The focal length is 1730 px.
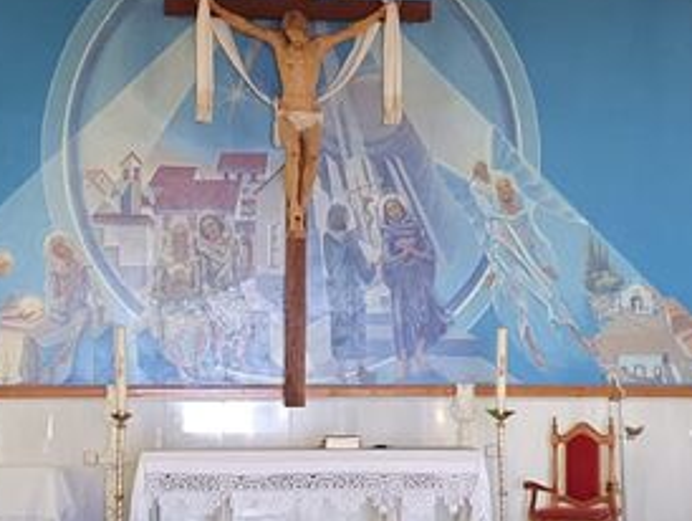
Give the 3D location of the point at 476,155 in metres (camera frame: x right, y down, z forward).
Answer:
(0.87, -0.70, 11.56)

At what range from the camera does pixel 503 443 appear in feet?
37.0

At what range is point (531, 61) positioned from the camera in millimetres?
11655

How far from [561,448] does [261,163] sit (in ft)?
8.92

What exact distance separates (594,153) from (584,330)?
1.19 m

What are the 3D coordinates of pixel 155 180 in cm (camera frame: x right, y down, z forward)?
(-125, -52, 1138)

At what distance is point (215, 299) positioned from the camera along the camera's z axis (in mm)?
11360

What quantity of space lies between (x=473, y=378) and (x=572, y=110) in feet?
6.32

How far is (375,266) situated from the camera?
11429 millimetres

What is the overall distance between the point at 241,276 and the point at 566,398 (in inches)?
90.2

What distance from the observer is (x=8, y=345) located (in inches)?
439

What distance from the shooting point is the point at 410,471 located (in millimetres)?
10346

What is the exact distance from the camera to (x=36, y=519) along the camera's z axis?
1074 cm

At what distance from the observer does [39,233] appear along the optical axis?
1124cm

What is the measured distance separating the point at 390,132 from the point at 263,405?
2.00 m

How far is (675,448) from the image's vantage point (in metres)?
11.4

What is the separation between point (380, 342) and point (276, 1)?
2.32 meters

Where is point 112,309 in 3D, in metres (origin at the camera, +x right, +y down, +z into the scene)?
(-1.51, 0.32, 11.25)
